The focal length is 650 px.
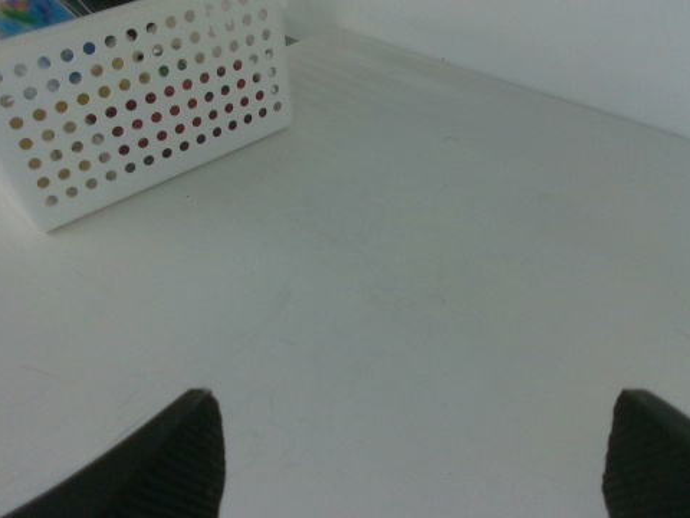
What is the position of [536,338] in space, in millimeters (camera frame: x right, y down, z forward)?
(116, 48, 389)

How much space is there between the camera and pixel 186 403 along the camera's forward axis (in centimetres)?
10.8

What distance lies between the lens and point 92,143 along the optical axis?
49.2 cm

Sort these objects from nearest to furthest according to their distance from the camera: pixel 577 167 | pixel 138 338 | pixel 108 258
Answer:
pixel 138 338 < pixel 108 258 < pixel 577 167

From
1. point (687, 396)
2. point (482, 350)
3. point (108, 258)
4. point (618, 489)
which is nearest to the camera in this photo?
point (618, 489)

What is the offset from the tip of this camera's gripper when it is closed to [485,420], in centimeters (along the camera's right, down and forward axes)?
(6.2, 5.6, 23.0)

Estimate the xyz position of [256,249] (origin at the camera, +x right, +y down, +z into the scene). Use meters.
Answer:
(-0.065, -0.007, 0.483)

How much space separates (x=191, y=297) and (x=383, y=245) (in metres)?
0.138

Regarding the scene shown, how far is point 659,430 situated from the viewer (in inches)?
3.77

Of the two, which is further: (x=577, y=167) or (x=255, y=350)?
(x=577, y=167)

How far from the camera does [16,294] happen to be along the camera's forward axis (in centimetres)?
46.9

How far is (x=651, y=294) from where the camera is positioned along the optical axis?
408 mm

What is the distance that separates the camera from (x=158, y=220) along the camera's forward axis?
1.713 ft

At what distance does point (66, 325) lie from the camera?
440 mm

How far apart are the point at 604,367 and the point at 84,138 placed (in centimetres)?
38.8

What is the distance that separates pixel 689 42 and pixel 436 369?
34.3 centimetres

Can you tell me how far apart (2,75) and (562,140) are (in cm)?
43.0

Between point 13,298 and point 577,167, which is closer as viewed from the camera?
point 13,298

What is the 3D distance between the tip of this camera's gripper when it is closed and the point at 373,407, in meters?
0.249

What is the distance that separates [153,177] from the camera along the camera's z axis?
0.543 m

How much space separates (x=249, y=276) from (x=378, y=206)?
11.9 centimetres

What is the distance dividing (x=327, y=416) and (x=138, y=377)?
0.120 m

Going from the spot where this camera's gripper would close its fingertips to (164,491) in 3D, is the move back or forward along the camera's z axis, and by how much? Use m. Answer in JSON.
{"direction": "back", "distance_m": 0.025}

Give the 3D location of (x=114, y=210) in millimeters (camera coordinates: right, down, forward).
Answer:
(-186, -39, 539)

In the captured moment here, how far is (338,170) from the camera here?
55.8cm

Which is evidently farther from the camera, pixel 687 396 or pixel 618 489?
pixel 687 396

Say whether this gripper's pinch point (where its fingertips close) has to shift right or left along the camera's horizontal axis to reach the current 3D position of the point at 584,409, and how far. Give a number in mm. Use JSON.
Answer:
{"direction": "right", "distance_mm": 116}
